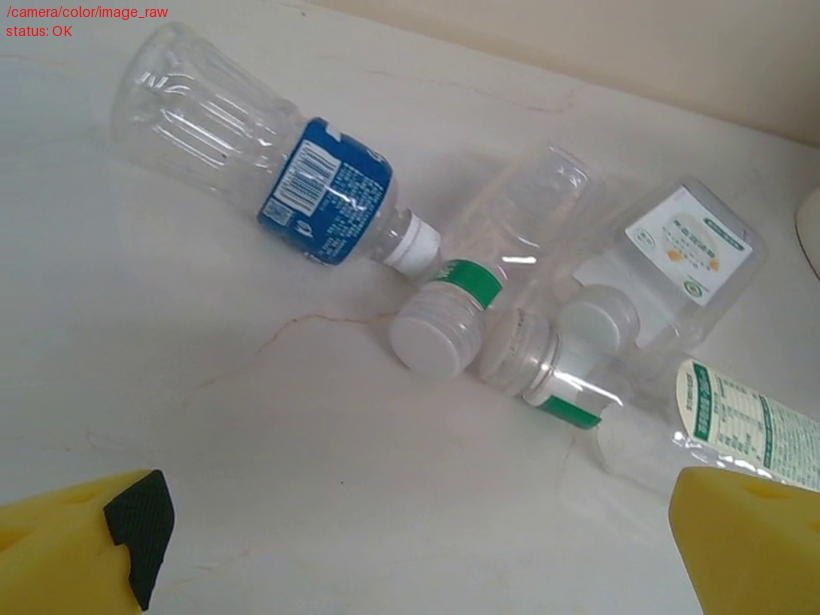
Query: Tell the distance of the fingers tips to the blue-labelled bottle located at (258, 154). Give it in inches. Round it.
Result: About 7 inches from the blue-labelled bottle located at (258, 154).
